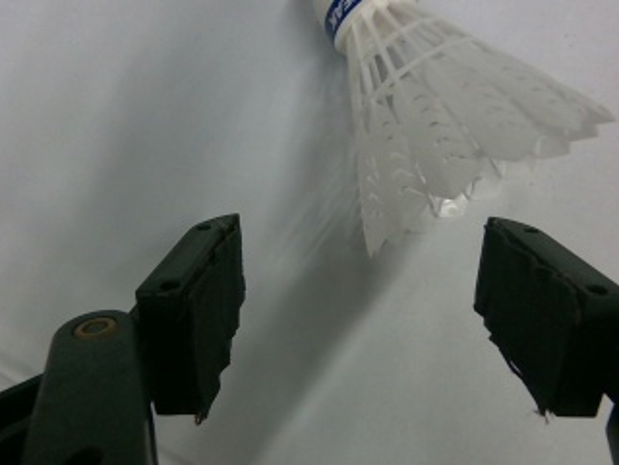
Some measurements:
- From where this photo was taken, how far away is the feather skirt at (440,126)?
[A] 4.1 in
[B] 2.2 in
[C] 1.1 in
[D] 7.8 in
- A
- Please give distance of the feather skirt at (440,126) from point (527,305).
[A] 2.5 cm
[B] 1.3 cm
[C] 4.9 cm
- C
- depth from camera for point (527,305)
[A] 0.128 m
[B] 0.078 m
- B
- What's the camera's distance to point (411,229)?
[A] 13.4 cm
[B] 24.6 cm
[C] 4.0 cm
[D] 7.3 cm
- A
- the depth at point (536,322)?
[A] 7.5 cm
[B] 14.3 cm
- A
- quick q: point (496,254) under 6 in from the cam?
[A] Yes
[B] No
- A
